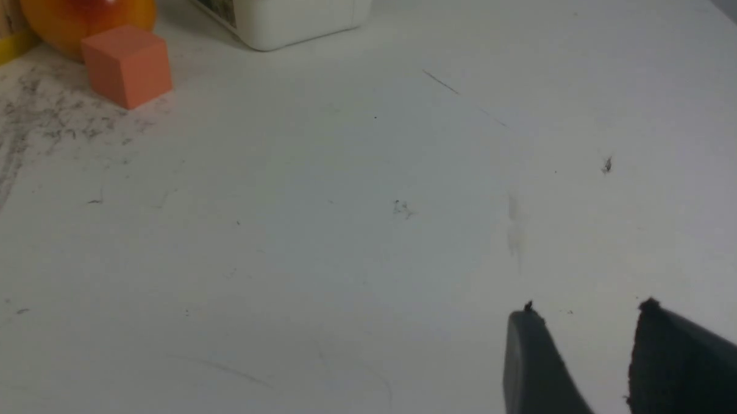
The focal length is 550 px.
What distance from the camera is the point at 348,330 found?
25.7 centimetres

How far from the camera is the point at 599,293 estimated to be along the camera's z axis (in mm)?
286

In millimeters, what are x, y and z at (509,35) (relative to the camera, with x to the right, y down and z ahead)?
(127, -155, 502)

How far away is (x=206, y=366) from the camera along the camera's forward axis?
0.778 ft

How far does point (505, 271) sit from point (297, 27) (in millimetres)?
250

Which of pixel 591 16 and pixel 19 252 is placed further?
pixel 591 16

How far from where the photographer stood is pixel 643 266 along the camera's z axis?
0.994 ft

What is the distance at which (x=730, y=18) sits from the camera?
23.21 inches

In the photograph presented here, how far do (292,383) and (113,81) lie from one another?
226 mm

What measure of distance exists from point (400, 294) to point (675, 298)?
14.6cm

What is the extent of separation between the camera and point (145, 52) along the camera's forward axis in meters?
0.345

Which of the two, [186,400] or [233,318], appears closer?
[186,400]

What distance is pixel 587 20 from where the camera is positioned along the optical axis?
539mm

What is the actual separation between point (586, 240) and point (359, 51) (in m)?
0.242

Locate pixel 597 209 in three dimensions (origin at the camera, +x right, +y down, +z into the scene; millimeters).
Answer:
(139, 1, 335)

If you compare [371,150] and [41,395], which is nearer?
[41,395]

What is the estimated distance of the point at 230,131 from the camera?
359 mm

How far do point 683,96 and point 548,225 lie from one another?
21.6 centimetres

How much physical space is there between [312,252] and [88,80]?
216 millimetres

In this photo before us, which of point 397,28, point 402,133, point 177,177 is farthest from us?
point 397,28

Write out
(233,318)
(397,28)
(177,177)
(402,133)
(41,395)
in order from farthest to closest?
(397,28), (402,133), (177,177), (233,318), (41,395)

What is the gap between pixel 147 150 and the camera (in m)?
0.340

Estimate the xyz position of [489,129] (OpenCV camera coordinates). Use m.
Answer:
(0.085, -0.054, 0.388)
